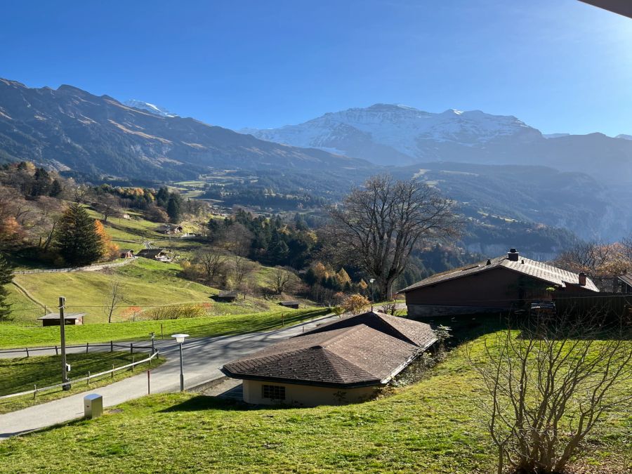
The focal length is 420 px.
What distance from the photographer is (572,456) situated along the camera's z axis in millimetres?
7941

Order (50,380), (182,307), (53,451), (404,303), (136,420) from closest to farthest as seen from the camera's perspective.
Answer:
(53,451), (136,420), (50,380), (404,303), (182,307)

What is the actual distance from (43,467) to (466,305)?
27.5 meters

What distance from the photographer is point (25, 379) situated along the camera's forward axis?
89.4 ft

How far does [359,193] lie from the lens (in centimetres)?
4503

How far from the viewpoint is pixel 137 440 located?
12477 mm

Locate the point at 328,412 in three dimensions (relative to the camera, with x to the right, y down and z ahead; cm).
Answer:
(40, 573, 1386)

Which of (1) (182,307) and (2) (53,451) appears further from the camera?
(1) (182,307)

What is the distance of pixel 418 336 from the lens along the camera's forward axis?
77.4 ft

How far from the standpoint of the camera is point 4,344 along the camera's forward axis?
3650 cm

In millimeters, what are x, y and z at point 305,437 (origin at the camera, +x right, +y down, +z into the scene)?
(-294, 5405, 11477)

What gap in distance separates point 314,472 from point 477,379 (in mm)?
8949

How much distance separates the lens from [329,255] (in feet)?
151

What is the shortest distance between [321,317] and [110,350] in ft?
63.3

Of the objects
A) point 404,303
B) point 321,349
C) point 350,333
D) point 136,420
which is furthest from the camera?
point 404,303

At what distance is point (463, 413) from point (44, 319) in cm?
4764

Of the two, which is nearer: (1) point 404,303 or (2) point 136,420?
(2) point 136,420

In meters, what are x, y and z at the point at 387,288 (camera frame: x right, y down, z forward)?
(7.80, 5.63, 46.03)

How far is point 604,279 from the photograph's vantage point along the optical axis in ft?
141

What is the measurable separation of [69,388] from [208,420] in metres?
14.2

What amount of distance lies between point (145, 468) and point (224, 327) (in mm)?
30854

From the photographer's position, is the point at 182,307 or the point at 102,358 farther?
the point at 182,307

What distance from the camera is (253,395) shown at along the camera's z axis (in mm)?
17938
